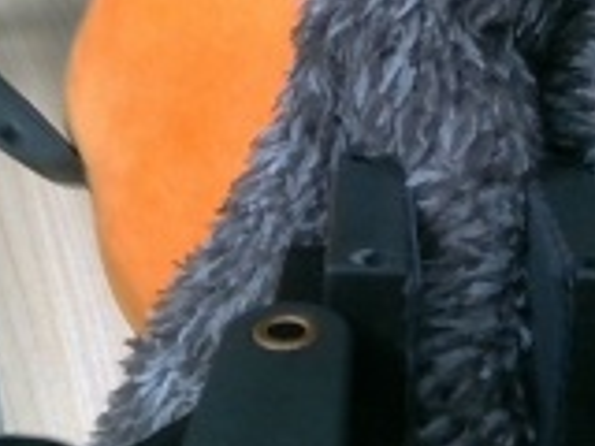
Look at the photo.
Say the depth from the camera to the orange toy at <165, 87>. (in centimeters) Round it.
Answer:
Approx. 15cm
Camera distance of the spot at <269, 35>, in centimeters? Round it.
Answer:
Approx. 14cm
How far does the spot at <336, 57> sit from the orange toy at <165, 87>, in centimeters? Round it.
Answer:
Approx. 7cm
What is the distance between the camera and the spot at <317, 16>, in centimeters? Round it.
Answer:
Approx. 10cm
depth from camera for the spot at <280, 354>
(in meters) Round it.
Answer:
Approx. 0.07m
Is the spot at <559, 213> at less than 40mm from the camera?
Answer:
No
